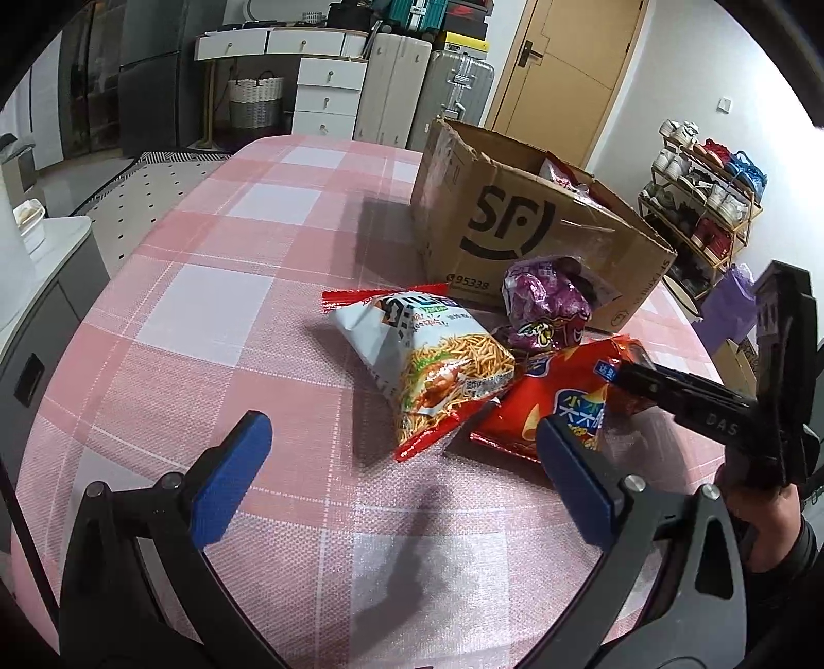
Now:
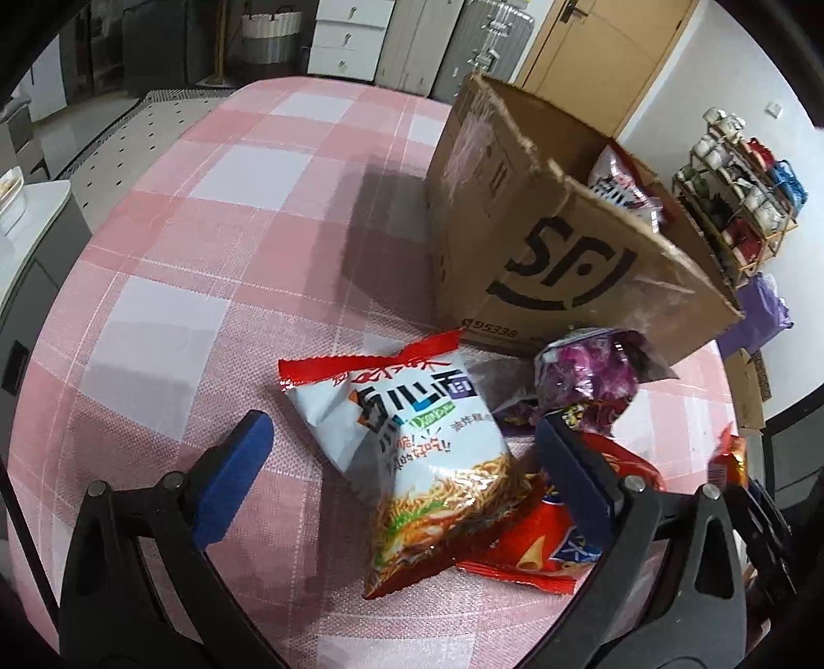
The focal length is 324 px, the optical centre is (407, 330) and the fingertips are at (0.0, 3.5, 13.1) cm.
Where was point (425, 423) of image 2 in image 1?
[429, 311]
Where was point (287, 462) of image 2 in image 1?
[325, 376]
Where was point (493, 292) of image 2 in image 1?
[464, 247]
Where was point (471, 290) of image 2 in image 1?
[450, 253]
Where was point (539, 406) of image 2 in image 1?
[512, 326]
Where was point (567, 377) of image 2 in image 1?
[528, 299]
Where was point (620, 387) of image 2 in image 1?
[572, 305]
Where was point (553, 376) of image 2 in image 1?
[518, 302]
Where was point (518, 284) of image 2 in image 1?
[480, 238]
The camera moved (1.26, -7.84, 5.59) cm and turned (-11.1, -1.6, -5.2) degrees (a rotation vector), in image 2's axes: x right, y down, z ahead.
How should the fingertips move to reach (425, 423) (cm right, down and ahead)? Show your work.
Match in image 1: (429, 311)
Lens distortion: small
With the camera's turn undone = (429, 311) rotated by (11.1, 1.6, 5.2) degrees = (444, 249)
Shift in y = 249 − 423 = -174 px
Pixels from centre = 249 − 330 = -81 px
Depth = (focal length × move down − pixels from centre × move ahead) / shift = (324 × (-7.84) − (-81) × 5.59) / (-174) = (-2540.16 − (-452.79)) / (-174) = -2087.37 / (-174) = 12.0 cm
Right of the camera = (x − centre x) × depth / focal length = (425 − 407) × 12.0 / 324 = 0.7 cm
Down from the camera = (y − centre y) × depth / focal length = (423 − 330) × 12.0 / 324 = 3.4 cm
From the fingertips = (right, down, depth) − fingertips = (0.7, 3.4, 12.0) − (0.0, 3.5, 13.1) = (0.7, -0.1, -1.1) cm
Between the fingers? yes
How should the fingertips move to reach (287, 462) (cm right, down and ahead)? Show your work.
Match in image 1: (325, 376)
Lens distortion: too large to triangulate
Depth by eye ≈ 14.0 cm
Right of the camera ≈ -5.8 cm
Down from the camera ≈ 6.4 cm
From the fingertips = (right, down, depth) − fingertips = (-5.8, 6.4, 14.0) − (0.0, 3.5, 13.1) = (-5.8, 2.9, 0.9) cm
Between the fingers? no
